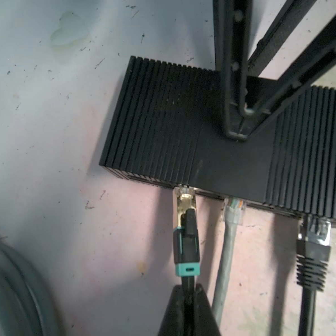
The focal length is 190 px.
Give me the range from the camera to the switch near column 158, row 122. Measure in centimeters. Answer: 11.8
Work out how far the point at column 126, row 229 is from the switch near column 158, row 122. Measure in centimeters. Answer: 6.9
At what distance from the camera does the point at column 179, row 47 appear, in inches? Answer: 6.2
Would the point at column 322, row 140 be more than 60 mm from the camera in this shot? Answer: Yes.
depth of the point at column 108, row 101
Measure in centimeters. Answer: 15.8
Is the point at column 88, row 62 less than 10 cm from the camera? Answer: No.
